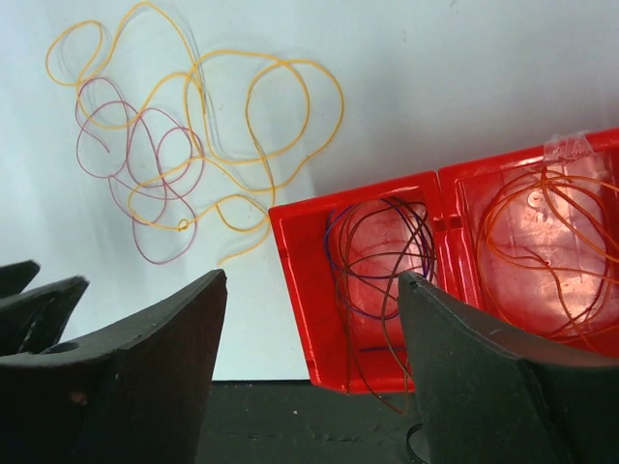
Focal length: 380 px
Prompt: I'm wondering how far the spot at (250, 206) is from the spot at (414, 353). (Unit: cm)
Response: 27.5 cm.

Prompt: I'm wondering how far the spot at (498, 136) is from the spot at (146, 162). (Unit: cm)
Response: 34.6 cm.

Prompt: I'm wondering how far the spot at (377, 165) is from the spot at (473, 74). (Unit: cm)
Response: 9.8 cm.

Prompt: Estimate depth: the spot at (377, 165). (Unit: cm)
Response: 32.0 cm.

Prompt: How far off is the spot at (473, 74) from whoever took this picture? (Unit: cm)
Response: 28.0 cm.

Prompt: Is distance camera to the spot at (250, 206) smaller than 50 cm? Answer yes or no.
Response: Yes.

